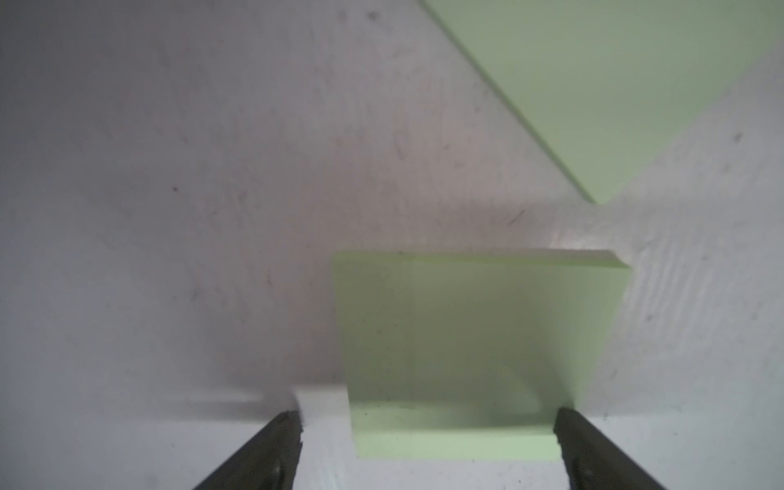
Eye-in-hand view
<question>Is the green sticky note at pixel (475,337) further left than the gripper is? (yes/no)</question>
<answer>No.</answer>
